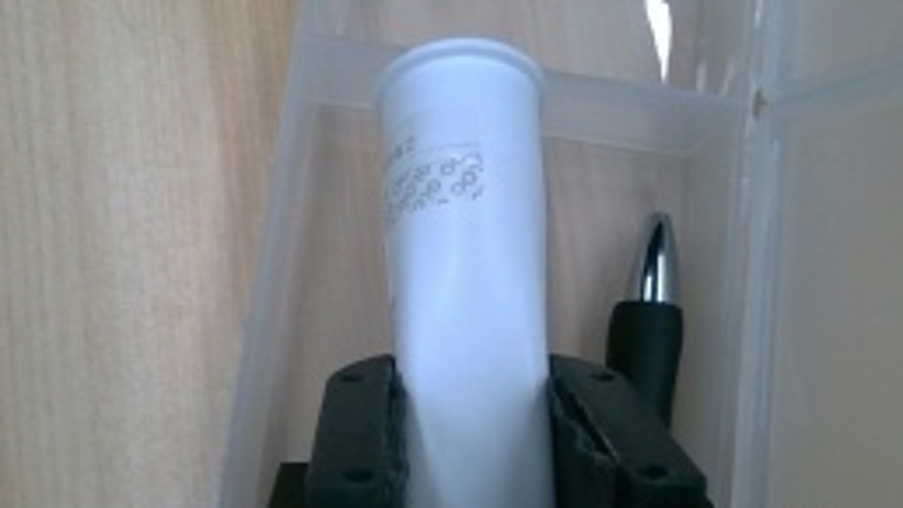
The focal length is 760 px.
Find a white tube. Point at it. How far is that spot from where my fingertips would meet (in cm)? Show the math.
Where the fingertips would meet: at (465, 408), depth ~ 11.2 cm
White tube: at (467, 296), depth ~ 9.5 cm
Ahead = object depth - fingertip depth = 9.5 - 11.2 = -1.7 cm
Right of the fingertips ~ -0.1 cm
Down from the fingertips ~ -1.5 cm
Straight-line distance = sqrt(ahead**2 + right**2 + down**2) = sqrt((-1.7)**2 + (-0.1)**2 + (-1.5)**2) = 2.3 cm
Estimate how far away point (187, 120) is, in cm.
13.1
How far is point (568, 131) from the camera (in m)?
0.135
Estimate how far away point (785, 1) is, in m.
0.140
